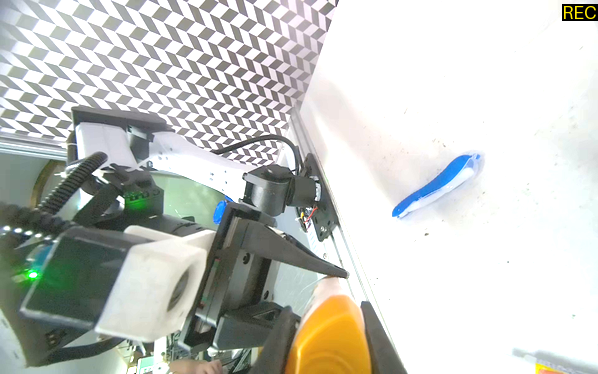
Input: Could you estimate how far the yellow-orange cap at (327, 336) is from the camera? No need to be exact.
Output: That's 70 mm.
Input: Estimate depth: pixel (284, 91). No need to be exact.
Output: Somewhere near 589 mm.
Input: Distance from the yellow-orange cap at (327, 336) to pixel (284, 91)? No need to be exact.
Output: Just about 616 mm.
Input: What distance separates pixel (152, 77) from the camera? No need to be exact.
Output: Its depth is about 488 mm.
